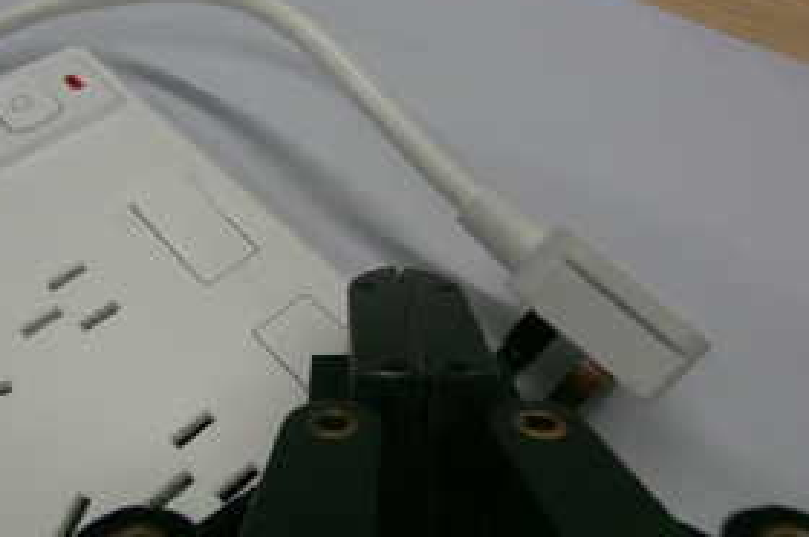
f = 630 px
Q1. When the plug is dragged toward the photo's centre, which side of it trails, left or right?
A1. right

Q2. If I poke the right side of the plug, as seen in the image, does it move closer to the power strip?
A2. yes

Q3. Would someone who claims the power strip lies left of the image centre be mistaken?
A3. no

